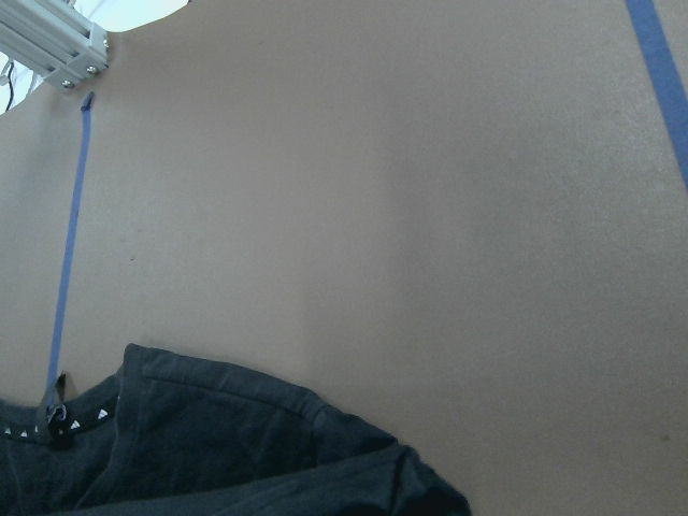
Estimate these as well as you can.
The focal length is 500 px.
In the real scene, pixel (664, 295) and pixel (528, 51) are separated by 13 centimeters, point to point.
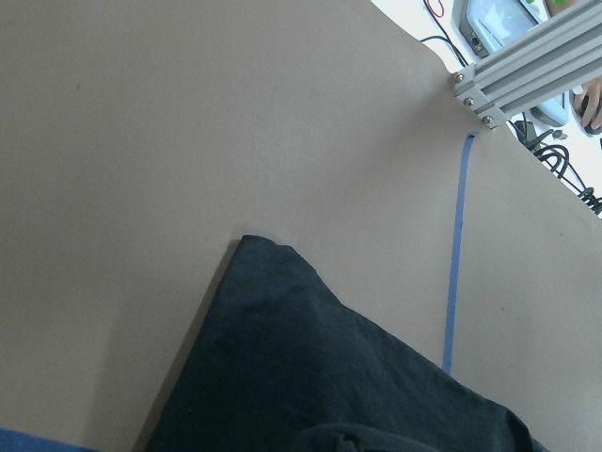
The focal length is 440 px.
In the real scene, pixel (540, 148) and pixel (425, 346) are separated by 51 centimeters, point to point.
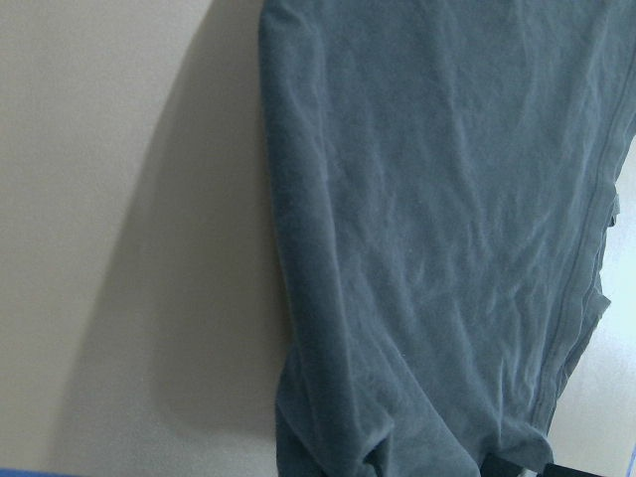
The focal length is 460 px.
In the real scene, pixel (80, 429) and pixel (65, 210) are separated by 8 centimeters, point to point.
